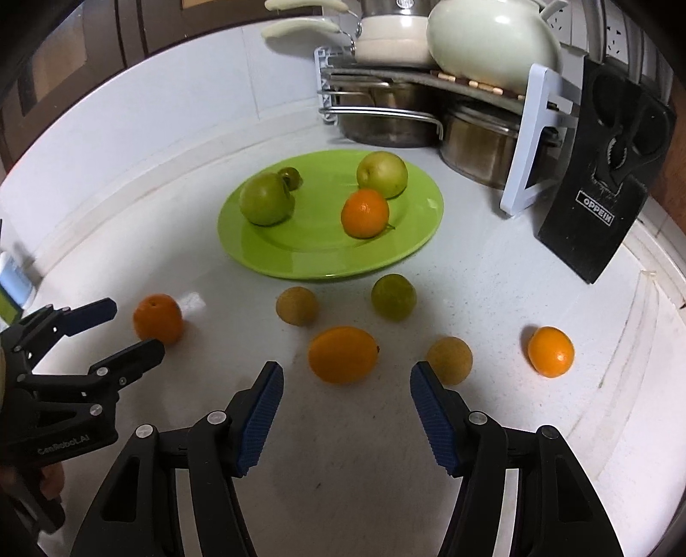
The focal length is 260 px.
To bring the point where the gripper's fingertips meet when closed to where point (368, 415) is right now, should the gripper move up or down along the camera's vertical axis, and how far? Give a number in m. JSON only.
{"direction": "down", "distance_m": 0.032}

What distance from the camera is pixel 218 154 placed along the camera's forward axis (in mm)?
393

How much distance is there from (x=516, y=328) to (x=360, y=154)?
10.54 inches

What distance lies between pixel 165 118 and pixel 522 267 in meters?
0.553

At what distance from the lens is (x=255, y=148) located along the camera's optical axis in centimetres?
40.5

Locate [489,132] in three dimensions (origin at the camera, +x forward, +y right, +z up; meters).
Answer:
(0.228, 0.163, 0.186)

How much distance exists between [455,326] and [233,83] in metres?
0.498

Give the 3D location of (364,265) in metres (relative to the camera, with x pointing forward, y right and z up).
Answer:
(0.182, 0.012, 0.020)

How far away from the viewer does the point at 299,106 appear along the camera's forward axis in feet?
1.351

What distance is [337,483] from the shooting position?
4.53 inches

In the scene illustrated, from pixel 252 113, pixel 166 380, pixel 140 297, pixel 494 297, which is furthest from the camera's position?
pixel 252 113

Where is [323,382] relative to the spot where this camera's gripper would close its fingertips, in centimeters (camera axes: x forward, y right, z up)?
(2.4, -1.5, -1.6)

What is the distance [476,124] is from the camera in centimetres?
22.8

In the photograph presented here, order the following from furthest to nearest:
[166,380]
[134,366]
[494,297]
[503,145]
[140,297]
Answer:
[503,145] → [140,297] → [494,297] → [166,380] → [134,366]

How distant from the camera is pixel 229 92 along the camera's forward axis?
1.076ft

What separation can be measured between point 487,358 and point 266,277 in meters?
0.175

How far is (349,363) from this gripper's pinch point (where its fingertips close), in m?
0.006

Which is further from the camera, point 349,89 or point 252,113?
point 252,113

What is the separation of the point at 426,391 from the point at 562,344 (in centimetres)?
10.9

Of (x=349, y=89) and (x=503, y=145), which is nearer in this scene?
(x=503, y=145)

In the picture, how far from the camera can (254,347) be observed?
16.9cm

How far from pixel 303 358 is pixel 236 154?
16.33 inches

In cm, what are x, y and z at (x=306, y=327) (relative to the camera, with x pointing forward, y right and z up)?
(17.7, -2.7, -2.2)

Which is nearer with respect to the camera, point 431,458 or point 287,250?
point 431,458

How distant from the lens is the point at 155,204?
0.326 metres

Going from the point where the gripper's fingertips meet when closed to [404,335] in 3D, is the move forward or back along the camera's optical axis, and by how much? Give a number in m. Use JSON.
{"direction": "forward", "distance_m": 0.040}

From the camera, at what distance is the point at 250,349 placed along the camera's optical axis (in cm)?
16.9
